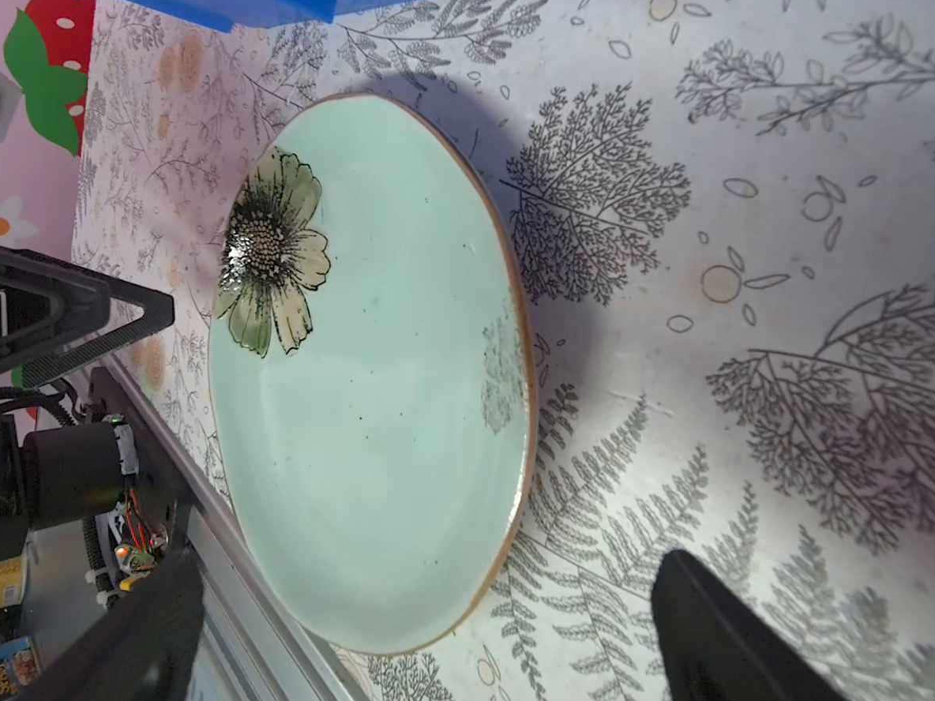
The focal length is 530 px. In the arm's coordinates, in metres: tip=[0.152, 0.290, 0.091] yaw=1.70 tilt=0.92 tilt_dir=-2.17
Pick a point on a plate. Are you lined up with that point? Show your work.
Plate: pixel (371, 339)
Where the gripper would land if it went straight down: (619, 491)
Offset right in the picture: about -0.092 m
Offset up in the picture: about 0.040 m
Picture right, in the arm's axes = (cos(yaw), sin(yaw)) = (cos(1.70), sin(1.70)) = (-0.129, 0.992)
Picture up, in the arm's axes = (-sin(yaw), cos(yaw)) = (-0.992, -0.129)
Move = offset right * picture right + offset up * picture up = -0.092 * (-0.129, 0.992) + 0.040 * (-0.992, -0.129) = (-0.028, -0.096) m
Goal = tip + move = (0.152, 0.290) + (-0.028, -0.096) = (0.124, 0.194) m
Distance to move = sqrt((-0.028)^2 + (-0.096)^2) = 0.100 m
Lined up (within 0.02 m)? 0.100 >= 0.02, so no
